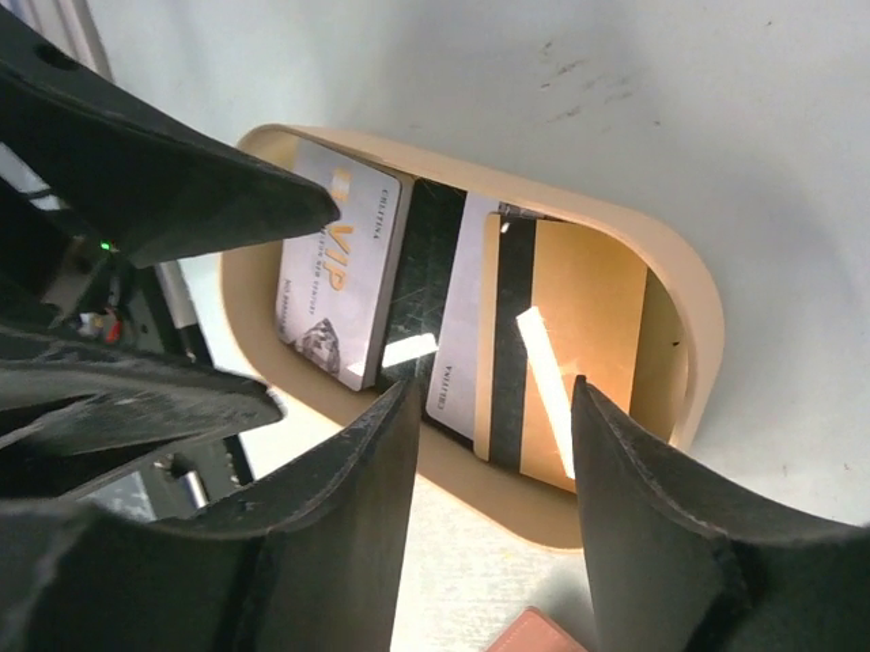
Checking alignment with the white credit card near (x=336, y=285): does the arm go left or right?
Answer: Left.
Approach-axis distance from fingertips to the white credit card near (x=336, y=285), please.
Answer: Roughly 7.2 centimeters.
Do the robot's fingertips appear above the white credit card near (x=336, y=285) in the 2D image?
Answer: No.
